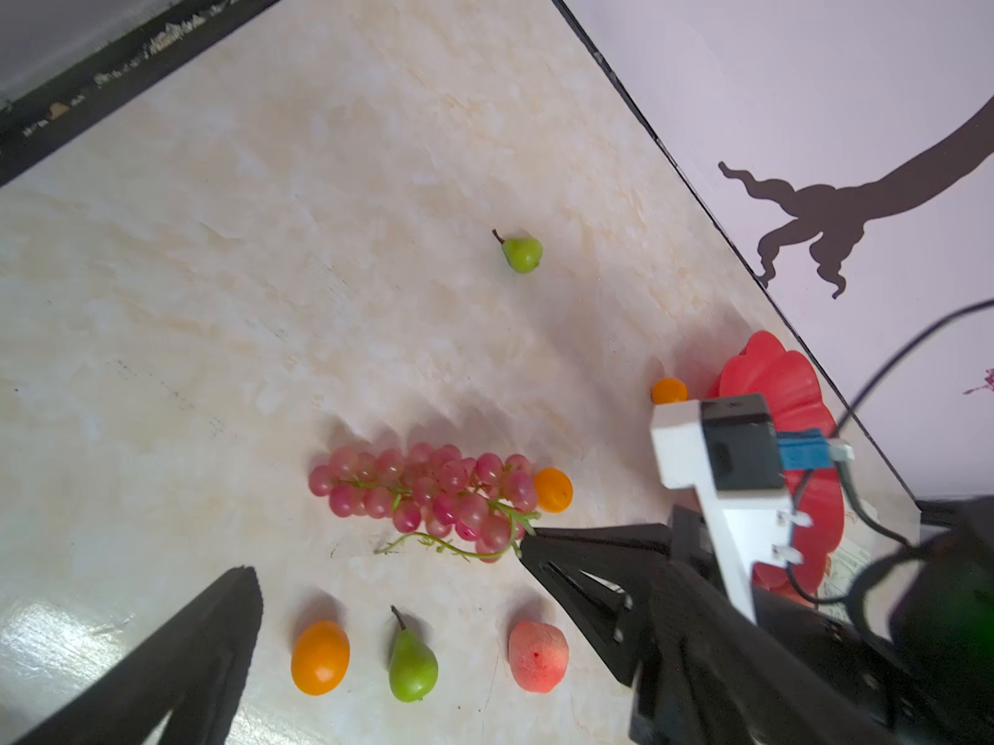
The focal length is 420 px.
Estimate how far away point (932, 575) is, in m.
0.15
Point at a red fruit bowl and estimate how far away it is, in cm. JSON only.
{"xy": [767, 370], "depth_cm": 50.1}
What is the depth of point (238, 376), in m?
0.26
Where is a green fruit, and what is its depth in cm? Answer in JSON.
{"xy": [411, 663], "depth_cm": 25.9}
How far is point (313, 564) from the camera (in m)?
0.26
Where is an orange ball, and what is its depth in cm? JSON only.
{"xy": [320, 650], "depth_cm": 23.4}
